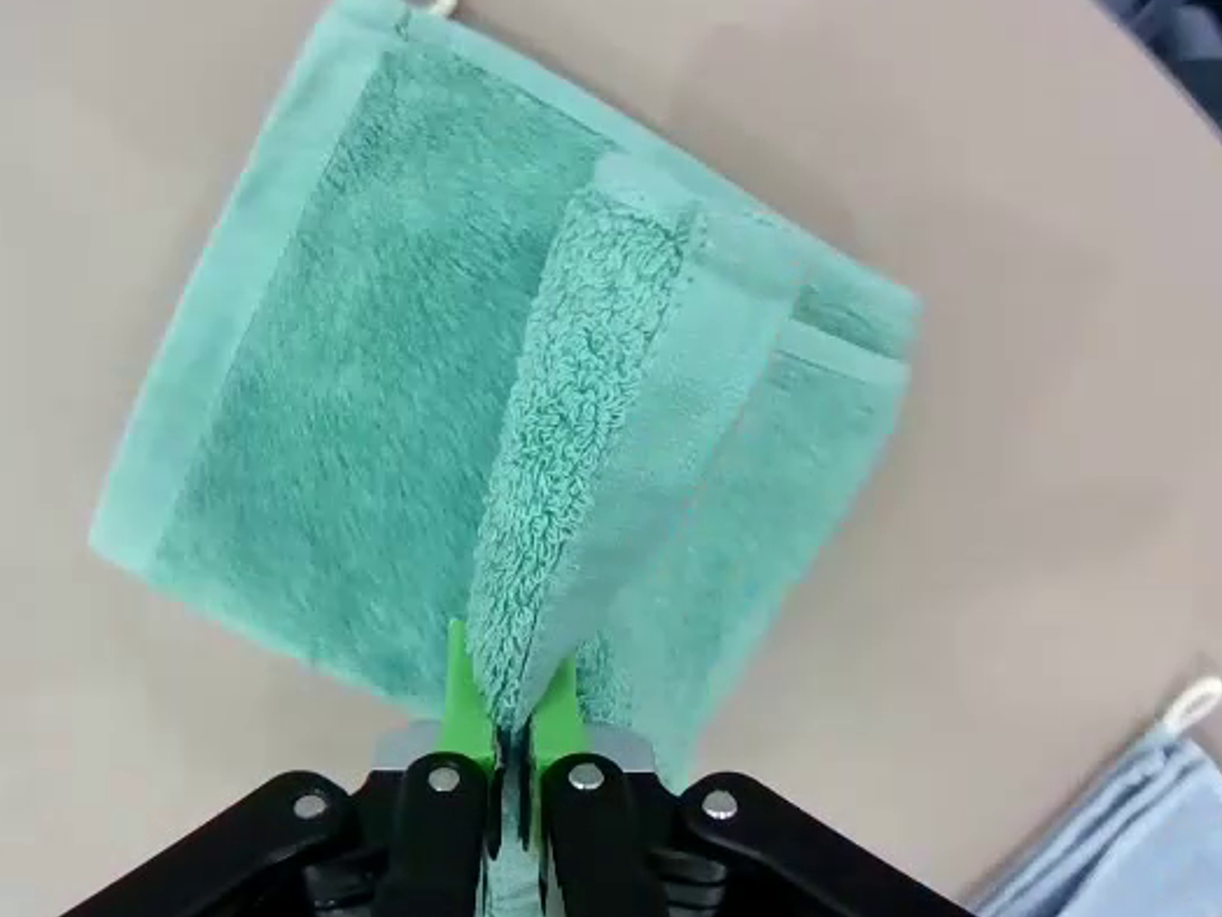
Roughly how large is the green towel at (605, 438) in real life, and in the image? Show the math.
True size ≈ 18.6 cm
Edges: (220, 222), (814, 555)
Size in the image = √((814 − 220)² + (555 − 222)²) = 681 px
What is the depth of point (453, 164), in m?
0.20
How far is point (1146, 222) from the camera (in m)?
0.21
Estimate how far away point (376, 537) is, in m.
0.22
